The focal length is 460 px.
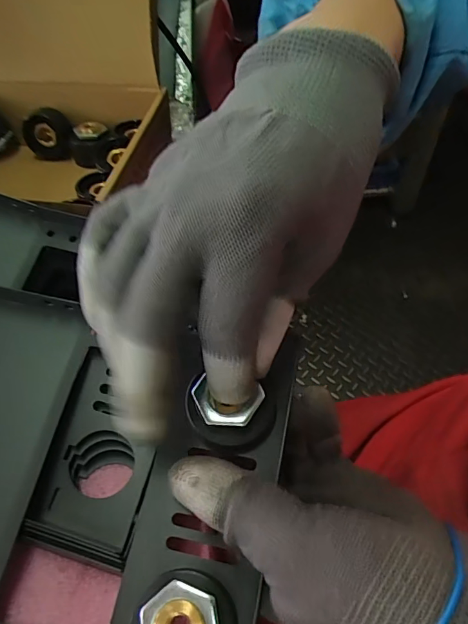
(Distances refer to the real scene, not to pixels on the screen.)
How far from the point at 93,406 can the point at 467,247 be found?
62.61 inches

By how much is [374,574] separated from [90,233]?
0.487 feet

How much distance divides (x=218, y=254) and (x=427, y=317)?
51.72 inches

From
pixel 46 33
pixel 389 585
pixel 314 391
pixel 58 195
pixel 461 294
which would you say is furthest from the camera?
pixel 461 294

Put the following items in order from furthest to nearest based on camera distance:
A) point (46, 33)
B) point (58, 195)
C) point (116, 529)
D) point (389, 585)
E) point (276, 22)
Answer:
point (58, 195) > point (46, 33) > point (276, 22) > point (116, 529) > point (389, 585)

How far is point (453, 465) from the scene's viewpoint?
11.43 inches

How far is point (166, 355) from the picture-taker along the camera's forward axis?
151mm

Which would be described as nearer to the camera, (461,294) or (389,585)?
(389,585)

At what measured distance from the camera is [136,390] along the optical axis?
0.15m

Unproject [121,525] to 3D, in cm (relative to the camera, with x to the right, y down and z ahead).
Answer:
(-5.0, 9.4, 19.5)

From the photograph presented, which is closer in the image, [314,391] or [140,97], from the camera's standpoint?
[314,391]

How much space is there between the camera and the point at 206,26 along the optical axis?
2.866ft

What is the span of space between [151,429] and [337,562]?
73 mm

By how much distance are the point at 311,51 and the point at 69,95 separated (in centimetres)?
31.3

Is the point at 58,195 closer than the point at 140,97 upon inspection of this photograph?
No

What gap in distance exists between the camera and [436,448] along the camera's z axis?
1.034 ft

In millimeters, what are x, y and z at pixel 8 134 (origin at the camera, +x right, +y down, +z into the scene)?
(-205, -161, 417)

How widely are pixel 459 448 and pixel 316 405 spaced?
0.460 ft

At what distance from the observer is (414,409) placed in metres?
0.40

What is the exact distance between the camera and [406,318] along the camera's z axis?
1314mm

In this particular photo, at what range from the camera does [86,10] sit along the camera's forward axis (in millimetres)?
367

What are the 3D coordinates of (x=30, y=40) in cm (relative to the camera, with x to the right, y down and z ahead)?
(-16.8, -22.2, 38.3)

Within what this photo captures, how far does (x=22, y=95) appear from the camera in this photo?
0.42 metres
